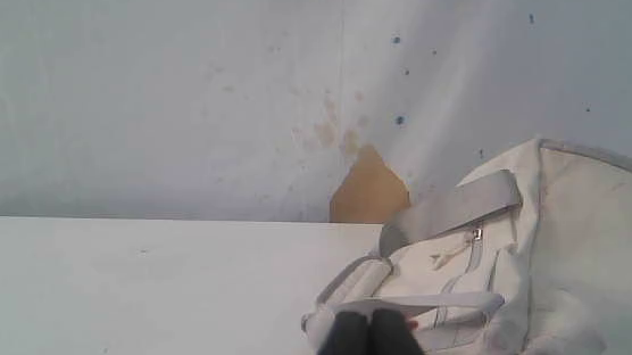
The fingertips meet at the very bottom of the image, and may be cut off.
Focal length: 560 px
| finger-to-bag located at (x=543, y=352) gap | 0.243m. |
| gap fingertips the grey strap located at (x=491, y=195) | 0.446m. |
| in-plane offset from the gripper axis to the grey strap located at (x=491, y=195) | Right by 0.125m, down by 0.119m. |
